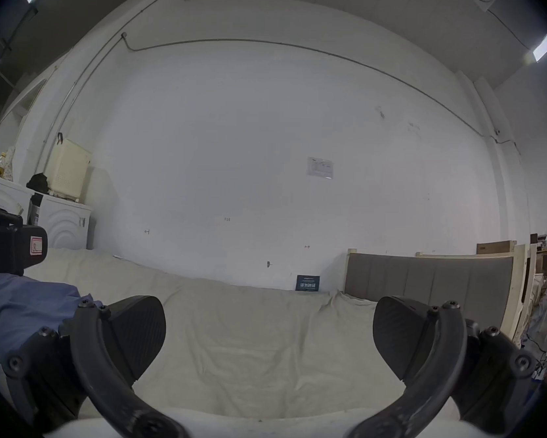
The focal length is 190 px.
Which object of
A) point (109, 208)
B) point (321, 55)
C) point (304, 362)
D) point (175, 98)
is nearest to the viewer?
point (304, 362)

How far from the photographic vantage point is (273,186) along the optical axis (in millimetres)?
1386

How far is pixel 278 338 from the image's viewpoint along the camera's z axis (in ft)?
1.79

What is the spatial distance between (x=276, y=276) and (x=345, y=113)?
1.61 metres

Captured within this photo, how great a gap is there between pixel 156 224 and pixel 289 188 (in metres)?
1.07

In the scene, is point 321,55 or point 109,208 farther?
point 321,55

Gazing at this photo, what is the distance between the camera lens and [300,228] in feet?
4.49

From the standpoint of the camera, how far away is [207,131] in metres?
1.39

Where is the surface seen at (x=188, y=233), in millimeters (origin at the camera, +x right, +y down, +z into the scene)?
(-620, 115, 1280)

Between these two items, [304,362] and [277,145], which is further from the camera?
[277,145]

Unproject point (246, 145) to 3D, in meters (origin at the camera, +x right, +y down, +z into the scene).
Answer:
(-0.218, -0.590, 1.405)

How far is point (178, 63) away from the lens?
1.46 metres

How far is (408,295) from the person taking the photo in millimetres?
609

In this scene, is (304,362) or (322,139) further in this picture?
(322,139)

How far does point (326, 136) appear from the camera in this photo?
58.66 inches

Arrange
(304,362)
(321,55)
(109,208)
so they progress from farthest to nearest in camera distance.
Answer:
(321,55) → (109,208) → (304,362)

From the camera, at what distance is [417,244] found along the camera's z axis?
4.824ft

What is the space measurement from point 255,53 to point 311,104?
98.4cm

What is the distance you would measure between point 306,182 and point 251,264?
0.74 metres

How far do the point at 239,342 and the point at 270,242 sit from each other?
2.879 feet

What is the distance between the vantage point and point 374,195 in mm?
1472

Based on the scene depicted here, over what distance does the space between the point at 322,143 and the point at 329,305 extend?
49.10 inches

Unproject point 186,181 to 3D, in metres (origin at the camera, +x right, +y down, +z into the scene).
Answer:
(-0.671, -0.283, 1.323)
